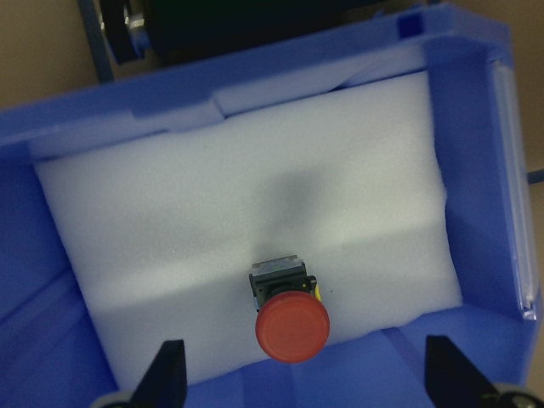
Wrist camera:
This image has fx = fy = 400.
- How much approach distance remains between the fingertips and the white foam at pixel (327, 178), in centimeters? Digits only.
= 11.5
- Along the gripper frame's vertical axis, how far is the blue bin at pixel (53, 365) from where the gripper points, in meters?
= 0.043 down
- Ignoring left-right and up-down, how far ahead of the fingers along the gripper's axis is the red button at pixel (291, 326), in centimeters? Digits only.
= 3.6
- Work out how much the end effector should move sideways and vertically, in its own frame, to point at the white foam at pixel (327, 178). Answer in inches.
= 1.0 right / 2.5 up
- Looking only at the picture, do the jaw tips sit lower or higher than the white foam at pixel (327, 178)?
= lower
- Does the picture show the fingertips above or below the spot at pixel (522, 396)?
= above
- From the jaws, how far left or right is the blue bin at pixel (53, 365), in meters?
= 0.139 left
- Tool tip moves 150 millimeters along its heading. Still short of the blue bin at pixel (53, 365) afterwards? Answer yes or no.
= no
